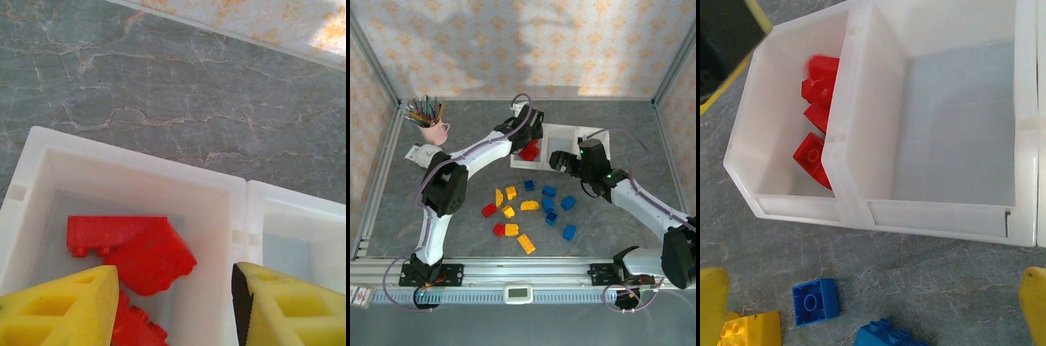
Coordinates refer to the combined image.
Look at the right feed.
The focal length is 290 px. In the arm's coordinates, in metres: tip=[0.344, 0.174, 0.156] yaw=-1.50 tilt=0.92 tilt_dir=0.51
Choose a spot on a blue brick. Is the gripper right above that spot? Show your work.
Blue brick: at (816, 301)
Spot straight below the gripper: (969, 279)
Gap right in the picture ≈ -0.118 m
Gap up in the picture ≈ -0.017 m
Picture right, in the arm's axes = (cos(yaw), sin(yaw)) = (cos(-1.50), sin(-1.50)) = (0.071, -0.997)
Picture up, in the arm's axes = (-sin(yaw), cos(yaw)) = (0.997, 0.071)
Move = gap right × picture right + gap up × picture up = -0.118 × (0.071, -0.997) + (-0.017) × (0.997, 0.071) = (-0.025, 0.116) m
Goal = tip + move = (0.344, 0.174) + (-0.025, 0.116) = (0.319, 0.290) m
Length of the move = √((-0.025)² + 0.116²) = 0.119 m
Lined up (within 0.02 m)? 0.119 ≥ 0.02, so no
